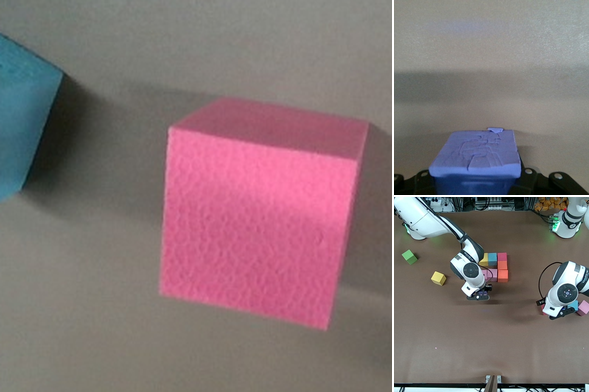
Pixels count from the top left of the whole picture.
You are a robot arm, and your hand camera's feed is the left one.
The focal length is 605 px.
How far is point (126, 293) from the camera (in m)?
0.283
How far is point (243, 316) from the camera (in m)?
0.275
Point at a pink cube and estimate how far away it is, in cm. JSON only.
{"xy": [258, 210], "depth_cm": 19.4}
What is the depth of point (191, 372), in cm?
29.1
